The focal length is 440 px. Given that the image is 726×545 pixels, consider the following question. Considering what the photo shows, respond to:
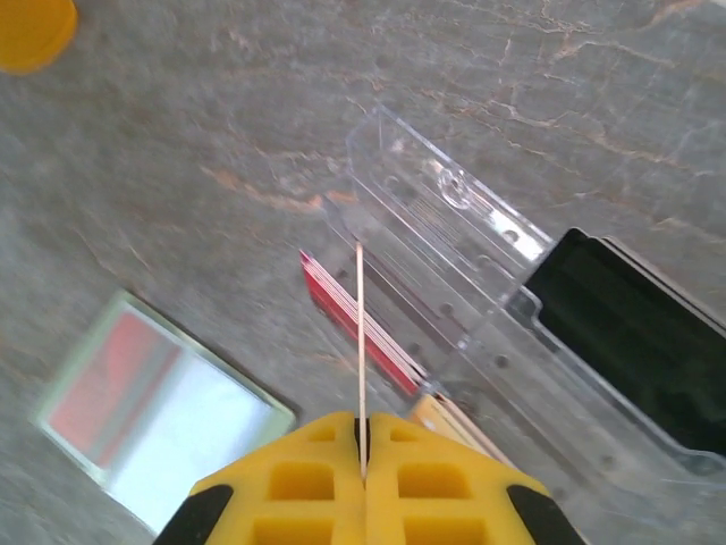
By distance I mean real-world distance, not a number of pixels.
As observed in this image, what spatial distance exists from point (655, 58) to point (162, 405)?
0.394 metres

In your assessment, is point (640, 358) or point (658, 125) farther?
point (658, 125)

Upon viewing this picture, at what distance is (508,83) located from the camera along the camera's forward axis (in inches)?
12.11

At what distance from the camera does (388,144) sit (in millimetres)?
310

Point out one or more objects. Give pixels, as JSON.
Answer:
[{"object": "thin pale card", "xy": [361, 330]}, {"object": "clear plastic tray", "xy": [436, 189]}]

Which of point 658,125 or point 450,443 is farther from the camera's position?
point 658,125

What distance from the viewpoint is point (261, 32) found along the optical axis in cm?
36.1

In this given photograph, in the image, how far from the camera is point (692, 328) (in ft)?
0.490

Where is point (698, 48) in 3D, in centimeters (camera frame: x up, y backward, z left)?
(14.6, -29.1, -21.8)

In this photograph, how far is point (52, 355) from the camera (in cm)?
31.0

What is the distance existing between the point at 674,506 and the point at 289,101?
34.6 centimetres

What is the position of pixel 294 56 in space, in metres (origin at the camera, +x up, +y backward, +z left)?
(0.168, -0.348, 0.058)

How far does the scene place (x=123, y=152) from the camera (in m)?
0.351

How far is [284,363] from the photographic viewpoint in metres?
0.279

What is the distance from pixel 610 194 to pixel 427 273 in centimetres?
12.4

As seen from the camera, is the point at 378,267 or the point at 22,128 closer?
the point at 378,267

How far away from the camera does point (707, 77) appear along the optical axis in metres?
0.284

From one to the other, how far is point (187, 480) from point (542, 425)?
20.8cm
